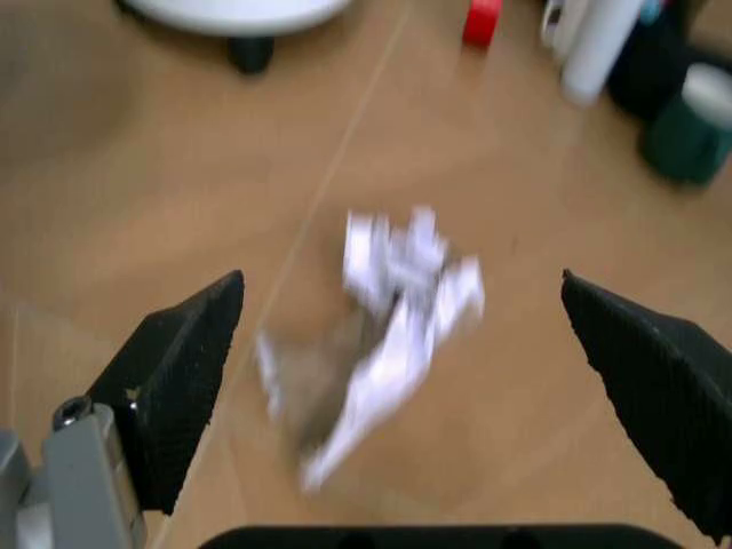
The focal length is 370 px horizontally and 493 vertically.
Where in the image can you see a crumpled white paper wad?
[389, 319]

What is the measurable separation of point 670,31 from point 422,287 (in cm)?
50.4

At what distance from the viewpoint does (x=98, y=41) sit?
21.39 inches

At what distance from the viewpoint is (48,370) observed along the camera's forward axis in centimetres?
31.4

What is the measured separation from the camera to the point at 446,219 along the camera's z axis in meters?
0.450

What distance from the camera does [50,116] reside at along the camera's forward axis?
458 mm

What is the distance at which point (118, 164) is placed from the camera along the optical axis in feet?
1.418

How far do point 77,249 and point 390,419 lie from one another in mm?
340

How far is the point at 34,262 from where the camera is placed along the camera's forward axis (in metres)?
0.360

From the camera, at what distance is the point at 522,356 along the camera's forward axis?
1.221 ft

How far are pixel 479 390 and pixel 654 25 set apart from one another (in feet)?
1.729

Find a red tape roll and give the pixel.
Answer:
(482, 20)

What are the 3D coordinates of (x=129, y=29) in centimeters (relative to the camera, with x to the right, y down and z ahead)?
(-36.5, -29.2, 56.7)

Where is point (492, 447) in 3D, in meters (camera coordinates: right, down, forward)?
(0.114, 0.113, 0.326)

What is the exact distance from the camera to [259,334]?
1.151ft

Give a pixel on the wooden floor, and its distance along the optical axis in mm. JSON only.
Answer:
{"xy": [170, 172], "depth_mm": 435}

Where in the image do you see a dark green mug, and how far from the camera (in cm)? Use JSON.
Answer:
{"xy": [693, 127], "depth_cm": 47.7}

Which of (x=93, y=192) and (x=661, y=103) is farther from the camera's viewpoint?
(x=661, y=103)

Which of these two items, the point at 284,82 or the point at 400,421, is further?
the point at 284,82

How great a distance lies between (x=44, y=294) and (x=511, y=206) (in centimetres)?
51.7

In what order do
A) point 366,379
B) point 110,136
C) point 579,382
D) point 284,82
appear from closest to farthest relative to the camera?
1. point 366,379
2. point 579,382
3. point 110,136
4. point 284,82
